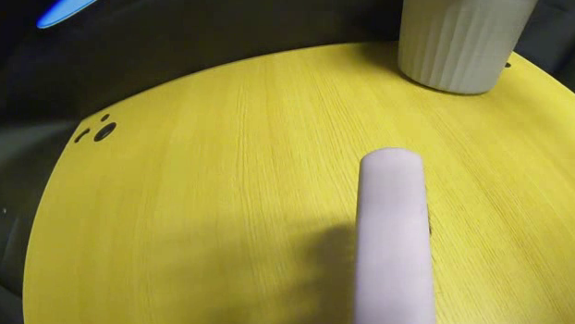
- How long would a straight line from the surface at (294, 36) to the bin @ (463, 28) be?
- 303 mm
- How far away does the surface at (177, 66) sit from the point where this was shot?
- 520 mm
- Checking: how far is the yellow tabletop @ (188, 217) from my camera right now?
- 283 mm
